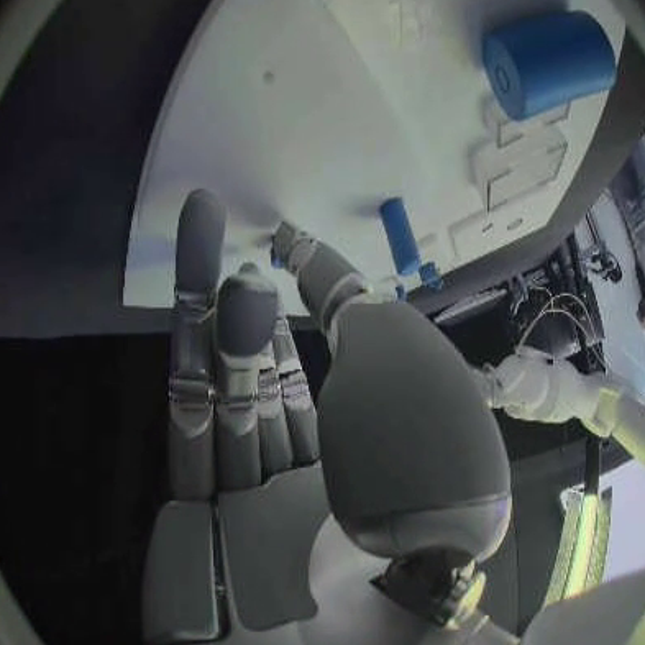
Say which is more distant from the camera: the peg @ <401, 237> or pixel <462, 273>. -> Pixel <462, 273>
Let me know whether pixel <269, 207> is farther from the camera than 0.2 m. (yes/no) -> No
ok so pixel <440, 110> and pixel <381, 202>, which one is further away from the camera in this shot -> Pixel <381, 202>
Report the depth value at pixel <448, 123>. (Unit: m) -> 0.086 m
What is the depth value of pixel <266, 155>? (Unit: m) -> 0.085 m
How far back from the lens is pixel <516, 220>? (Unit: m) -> 0.188 m
